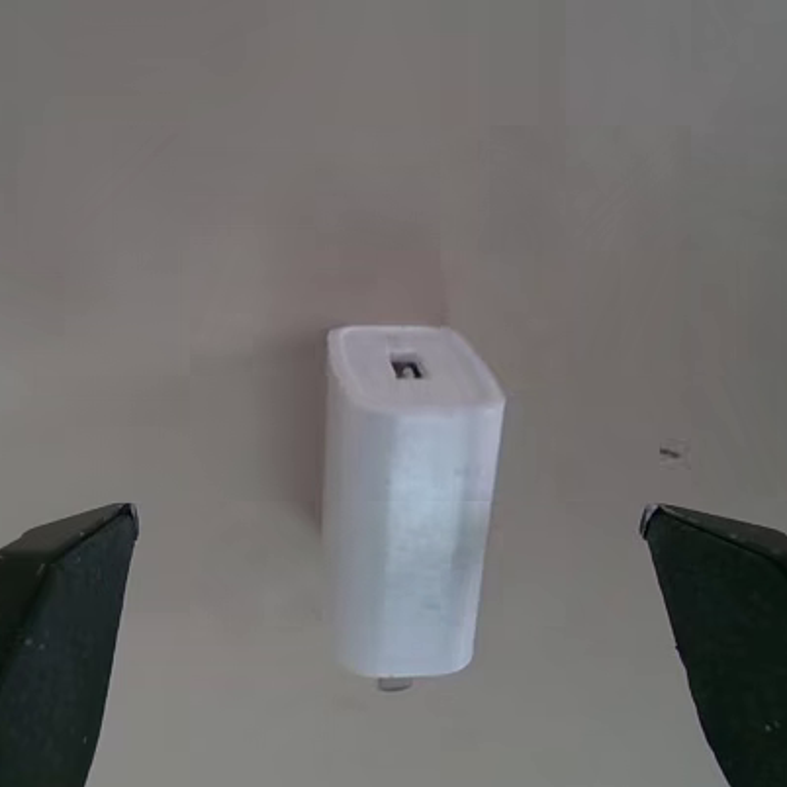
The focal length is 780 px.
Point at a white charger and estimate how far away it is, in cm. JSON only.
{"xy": [412, 513], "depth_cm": 11.6}
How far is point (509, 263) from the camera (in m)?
0.14
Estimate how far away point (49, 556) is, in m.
0.08
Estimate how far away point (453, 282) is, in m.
0.14
